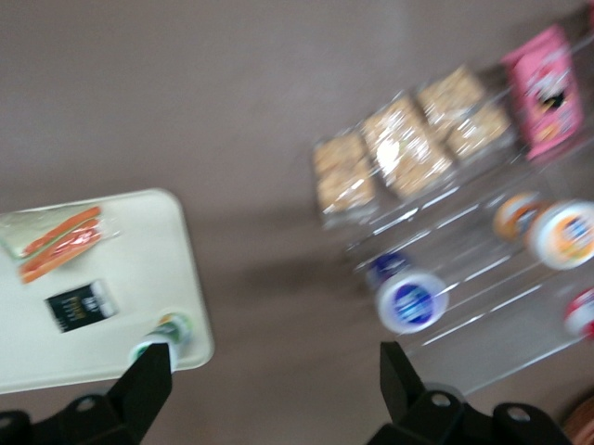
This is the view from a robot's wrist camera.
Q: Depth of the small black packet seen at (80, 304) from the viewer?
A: 482 mm
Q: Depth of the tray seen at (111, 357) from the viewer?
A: 532 mm
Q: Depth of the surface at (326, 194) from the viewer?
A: 428 mm
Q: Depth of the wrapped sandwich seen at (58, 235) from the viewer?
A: 427 mm
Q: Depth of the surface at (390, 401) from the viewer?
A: 121 mm
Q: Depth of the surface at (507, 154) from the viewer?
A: 457 mm
